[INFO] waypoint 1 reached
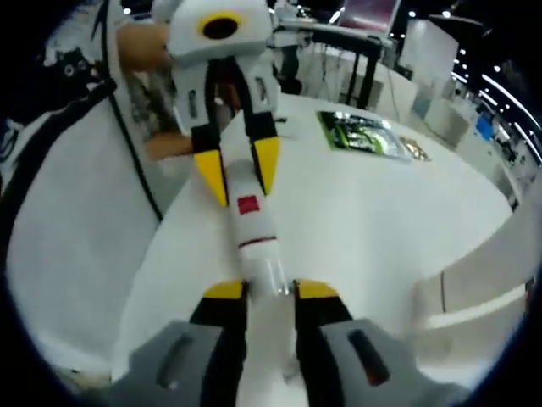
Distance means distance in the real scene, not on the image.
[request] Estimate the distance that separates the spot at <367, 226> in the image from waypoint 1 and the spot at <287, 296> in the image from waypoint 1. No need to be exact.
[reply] about 101 mm
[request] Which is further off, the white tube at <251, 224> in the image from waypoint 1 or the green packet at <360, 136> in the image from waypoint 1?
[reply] the green packet
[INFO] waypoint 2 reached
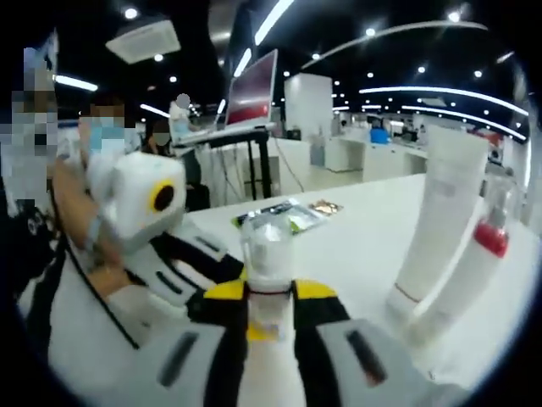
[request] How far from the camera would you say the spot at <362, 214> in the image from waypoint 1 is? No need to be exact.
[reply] about 162 mm
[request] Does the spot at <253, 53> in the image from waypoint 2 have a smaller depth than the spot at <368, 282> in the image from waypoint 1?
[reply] no
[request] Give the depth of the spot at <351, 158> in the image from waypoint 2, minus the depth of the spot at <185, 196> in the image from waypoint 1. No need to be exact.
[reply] 3074 mm
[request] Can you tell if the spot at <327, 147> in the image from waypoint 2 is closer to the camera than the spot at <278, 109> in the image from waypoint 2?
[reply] yes
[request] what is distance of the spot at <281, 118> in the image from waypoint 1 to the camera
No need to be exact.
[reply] about 266 mm
